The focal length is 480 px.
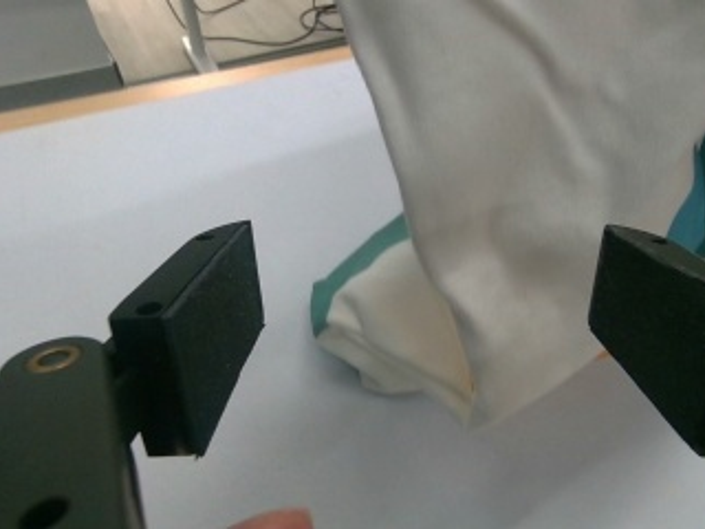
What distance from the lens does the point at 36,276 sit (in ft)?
0.967

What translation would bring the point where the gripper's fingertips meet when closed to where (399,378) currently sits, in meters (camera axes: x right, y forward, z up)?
(0.008, 0.119, -0.058)

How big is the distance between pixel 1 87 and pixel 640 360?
1760 millimetres

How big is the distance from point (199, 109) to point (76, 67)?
4.474 ft

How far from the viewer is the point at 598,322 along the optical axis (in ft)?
0.325

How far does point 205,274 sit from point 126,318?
0.053 ft

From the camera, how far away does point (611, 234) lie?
0.307 feet

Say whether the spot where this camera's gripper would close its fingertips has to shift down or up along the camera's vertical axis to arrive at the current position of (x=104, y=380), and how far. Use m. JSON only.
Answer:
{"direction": "down", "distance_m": 0.020}

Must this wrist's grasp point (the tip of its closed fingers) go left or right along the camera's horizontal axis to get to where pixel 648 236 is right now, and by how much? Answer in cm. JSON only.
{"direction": "right", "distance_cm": 4.6}

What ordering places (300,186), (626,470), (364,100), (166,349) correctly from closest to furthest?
(166,349)
(626,470)
(300,186)
(364,100)

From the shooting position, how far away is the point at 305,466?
22.5cm

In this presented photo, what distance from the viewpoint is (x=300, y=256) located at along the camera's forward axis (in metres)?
0.309

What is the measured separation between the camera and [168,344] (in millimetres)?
74

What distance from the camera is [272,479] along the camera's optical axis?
0.221 meters

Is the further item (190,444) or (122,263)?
(122,263)

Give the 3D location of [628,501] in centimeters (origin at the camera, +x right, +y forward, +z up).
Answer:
(13.1, 21.4, -11.2)

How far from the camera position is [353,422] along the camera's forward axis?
0.784 feet

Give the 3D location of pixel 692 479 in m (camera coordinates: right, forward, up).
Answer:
(0.168, 0.220, -0.106)

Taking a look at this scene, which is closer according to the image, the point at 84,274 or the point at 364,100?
the point at 84,274

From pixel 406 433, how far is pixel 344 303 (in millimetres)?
73

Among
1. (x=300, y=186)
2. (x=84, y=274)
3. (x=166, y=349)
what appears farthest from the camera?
(x=300, y=186)

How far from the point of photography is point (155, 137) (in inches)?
15.25

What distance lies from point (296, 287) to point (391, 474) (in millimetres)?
121

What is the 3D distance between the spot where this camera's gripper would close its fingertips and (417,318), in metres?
0.103

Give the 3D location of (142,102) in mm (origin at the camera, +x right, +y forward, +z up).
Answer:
(-179, 426, 139)

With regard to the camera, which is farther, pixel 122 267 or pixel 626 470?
pixel 122 267

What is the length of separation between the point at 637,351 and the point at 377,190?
10.98 inches
